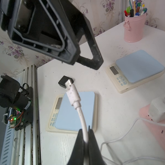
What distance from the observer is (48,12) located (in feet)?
0.269

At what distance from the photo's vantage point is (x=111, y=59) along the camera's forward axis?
0.453m

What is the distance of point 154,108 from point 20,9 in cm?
28.1

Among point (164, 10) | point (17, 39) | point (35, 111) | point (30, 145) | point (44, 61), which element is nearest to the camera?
point (17, 39)

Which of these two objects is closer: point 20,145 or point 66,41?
point 66,41

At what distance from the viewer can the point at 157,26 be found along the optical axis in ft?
1.657

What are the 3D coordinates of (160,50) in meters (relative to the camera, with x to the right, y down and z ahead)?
(0.340, -0.128, 0.392)

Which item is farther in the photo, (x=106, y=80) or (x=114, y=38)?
(x=114, y=38)

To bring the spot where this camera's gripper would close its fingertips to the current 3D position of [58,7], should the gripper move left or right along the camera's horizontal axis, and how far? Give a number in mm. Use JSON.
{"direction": "left", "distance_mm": 24}

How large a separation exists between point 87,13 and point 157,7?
1.249 feet

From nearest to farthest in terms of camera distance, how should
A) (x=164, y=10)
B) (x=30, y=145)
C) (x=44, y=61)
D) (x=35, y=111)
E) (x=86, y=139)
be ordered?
(x=86, y=139), (x=30, y=145), (x=35, y=111), (x=164, y=10), (x=44, y=61)

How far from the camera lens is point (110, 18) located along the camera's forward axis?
660 millimetres

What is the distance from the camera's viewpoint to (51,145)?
0.992 ft

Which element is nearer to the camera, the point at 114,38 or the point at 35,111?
the point at 35,111

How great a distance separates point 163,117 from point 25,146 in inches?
16.66

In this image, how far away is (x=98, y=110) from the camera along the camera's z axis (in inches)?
12.64

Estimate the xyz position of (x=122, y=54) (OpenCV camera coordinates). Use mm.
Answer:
(198, -131, 450)

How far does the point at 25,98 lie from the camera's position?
412 millimetres

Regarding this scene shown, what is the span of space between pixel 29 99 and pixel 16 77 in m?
0.285

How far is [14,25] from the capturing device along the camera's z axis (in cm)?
9.4

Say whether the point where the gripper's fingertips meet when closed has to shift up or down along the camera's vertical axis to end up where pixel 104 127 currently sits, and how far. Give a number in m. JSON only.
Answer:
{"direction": "down", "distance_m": 0.079}

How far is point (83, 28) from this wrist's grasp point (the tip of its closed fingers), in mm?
129

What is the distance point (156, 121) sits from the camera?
0.224m

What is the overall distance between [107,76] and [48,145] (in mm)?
323

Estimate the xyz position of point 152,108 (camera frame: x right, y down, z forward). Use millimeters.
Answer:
(166, 58, 215)

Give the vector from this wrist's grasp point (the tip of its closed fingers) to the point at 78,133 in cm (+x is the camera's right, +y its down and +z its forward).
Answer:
(-0.7, -0.6, -1.0)

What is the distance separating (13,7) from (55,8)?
0.054 m
